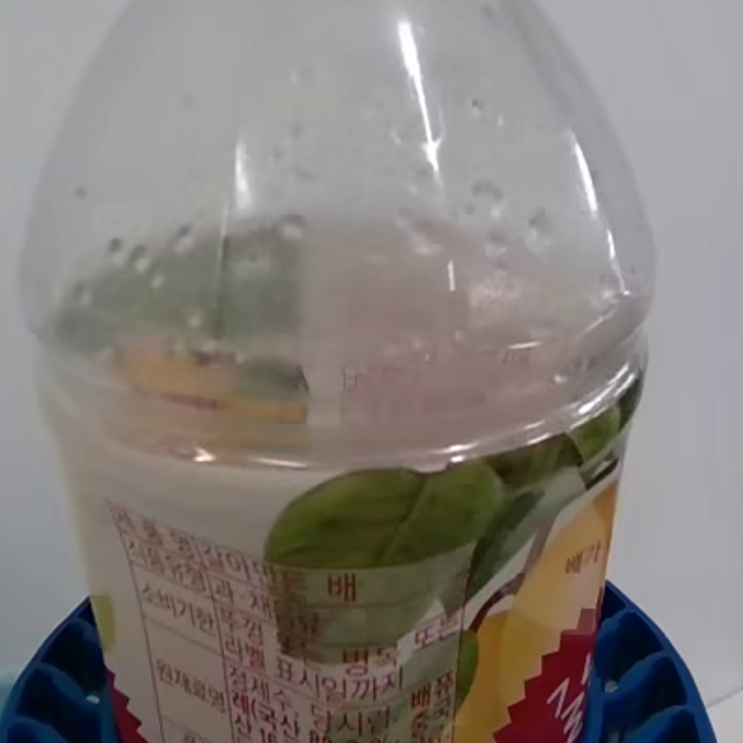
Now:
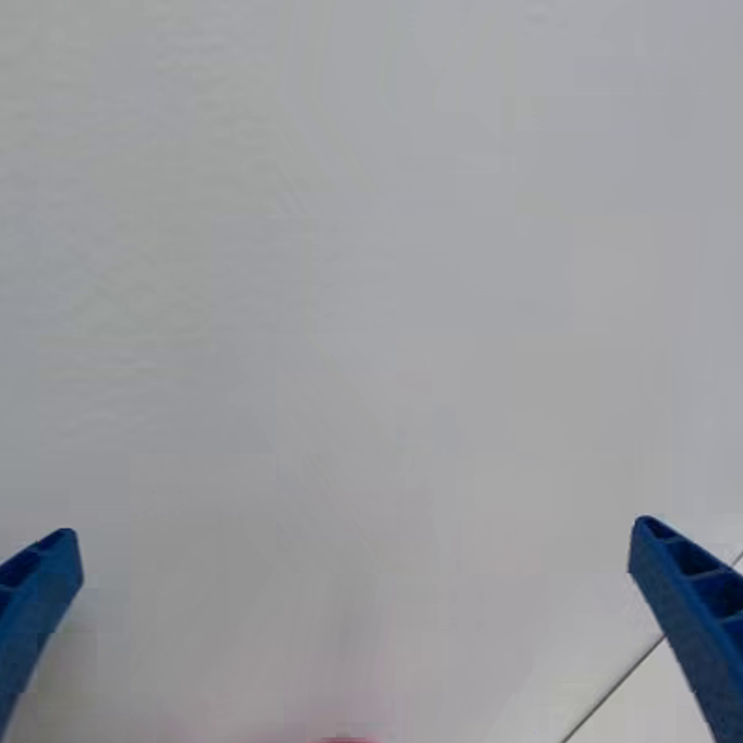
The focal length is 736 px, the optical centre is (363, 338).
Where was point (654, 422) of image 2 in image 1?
[645, 516]
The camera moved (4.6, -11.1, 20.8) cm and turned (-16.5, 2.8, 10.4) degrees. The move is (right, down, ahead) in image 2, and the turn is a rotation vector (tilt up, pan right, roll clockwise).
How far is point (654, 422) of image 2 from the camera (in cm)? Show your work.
Same point in image 1: (645, 516)
Lens distortion: small
Without the rotation = (645, 516) rotated by (16.5, -2.8, -10.4) degrees = (608, 252)
Shift in y = 252 - 422 = -170 px
Pixels from centre = 252 - 338 = -86 px
Depth = (focal length * move down - pixels from centre * move ahead) / shift = (736 * (-11.1) - (-86) * 20.8) / (-170) = (-8169.6 - (-1788.8)) / (-170) = -6380.8 / (-170) = 37.5 cm
